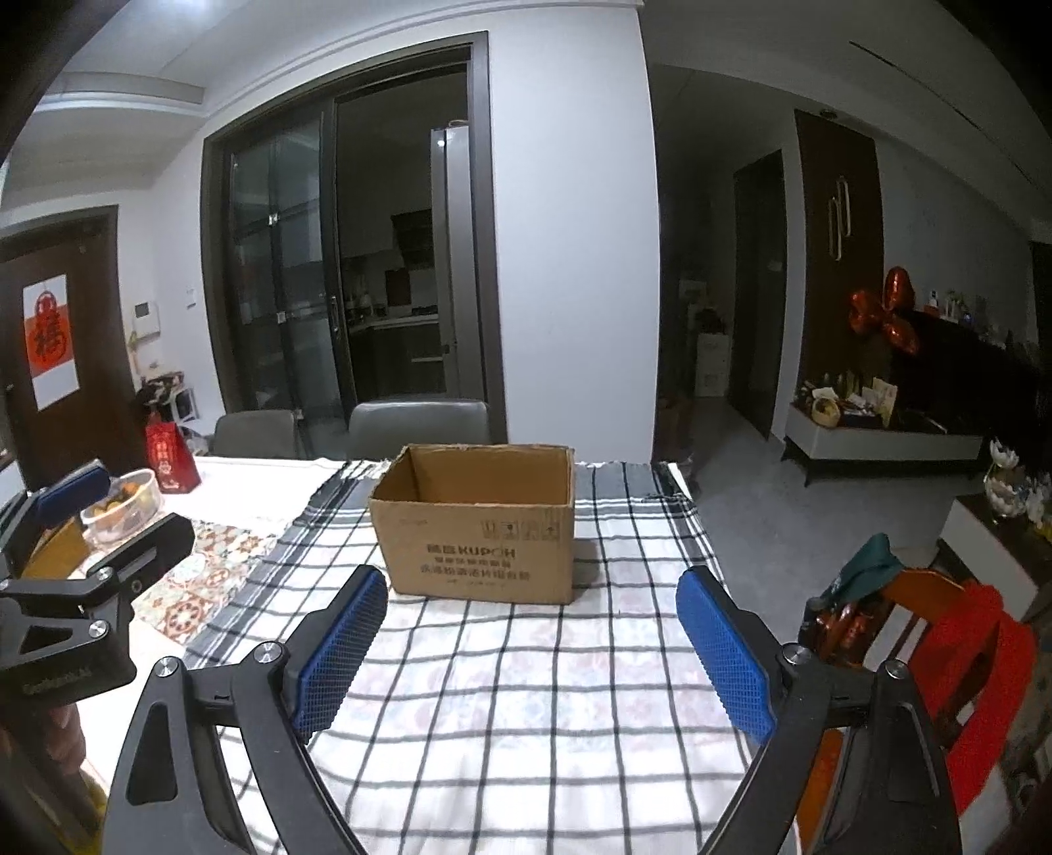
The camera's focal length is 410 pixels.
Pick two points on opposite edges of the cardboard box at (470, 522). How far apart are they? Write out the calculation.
True size ~ 20.7 cm
Edges: (470, 600), (472, 444)
Size in pixels = sqrt((472 - 470)**2 + (600 - 444)**2) = 156 px
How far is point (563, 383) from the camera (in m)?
1.542
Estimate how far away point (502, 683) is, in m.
0.374
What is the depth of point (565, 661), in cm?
39.6
